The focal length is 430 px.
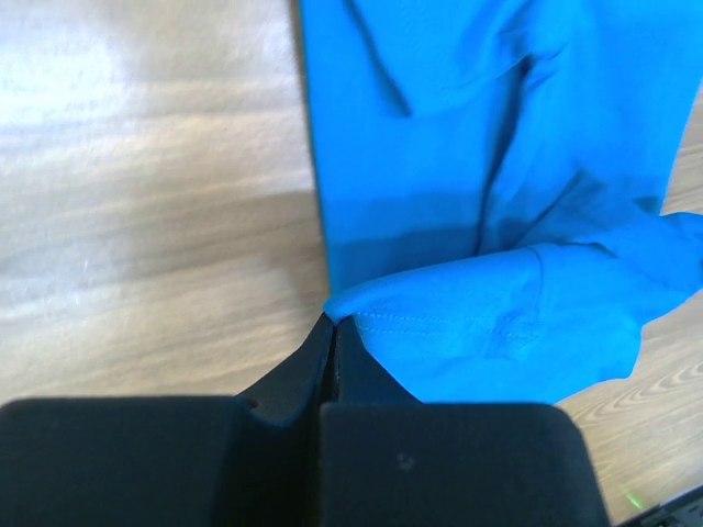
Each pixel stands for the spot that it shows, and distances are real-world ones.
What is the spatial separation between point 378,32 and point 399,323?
0.347 ft

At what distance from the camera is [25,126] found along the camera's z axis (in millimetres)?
136

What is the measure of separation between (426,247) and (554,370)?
0.342 ft

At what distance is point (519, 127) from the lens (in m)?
0.192

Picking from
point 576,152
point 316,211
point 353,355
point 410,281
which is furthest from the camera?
point 576,152

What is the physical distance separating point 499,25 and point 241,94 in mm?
105

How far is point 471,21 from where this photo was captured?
0.544 ft

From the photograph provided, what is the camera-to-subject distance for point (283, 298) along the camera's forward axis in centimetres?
19.4

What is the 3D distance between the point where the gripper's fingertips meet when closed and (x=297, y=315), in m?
0.055

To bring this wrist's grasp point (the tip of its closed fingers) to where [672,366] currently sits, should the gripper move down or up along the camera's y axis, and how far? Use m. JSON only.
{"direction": "down", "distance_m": 0.062}

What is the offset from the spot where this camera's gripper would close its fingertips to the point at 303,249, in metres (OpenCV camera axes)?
(-0.016, -0.025, 0.039)

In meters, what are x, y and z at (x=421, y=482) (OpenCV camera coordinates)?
(0.005, 0.015, 0.029)

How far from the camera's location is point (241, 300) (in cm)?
18.7

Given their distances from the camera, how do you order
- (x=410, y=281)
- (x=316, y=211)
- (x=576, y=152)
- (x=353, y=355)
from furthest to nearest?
(x=576, y=152) > (x=316, y=211) > (x=410, y=281) > (x=353, y=355)

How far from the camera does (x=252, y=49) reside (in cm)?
14.9

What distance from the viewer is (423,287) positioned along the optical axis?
155mm

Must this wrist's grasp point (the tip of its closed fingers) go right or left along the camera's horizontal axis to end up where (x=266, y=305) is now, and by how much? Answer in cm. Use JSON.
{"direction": "left", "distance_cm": 3.4}

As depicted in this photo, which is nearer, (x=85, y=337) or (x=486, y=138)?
(x=85, y=337)

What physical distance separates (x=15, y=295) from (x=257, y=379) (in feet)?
0.336

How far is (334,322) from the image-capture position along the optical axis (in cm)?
13.2

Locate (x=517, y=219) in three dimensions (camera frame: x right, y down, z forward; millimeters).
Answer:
(80, -25, 209)

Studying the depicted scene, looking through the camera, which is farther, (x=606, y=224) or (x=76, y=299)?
(x=606, y=224)

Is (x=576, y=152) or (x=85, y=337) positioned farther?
(x=576, y=152)

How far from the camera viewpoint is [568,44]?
18.4 cm

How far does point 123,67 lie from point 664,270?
0.235m

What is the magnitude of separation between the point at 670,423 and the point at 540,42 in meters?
0.380

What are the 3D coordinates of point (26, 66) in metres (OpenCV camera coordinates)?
(-0.100, -0.062, 0.130)
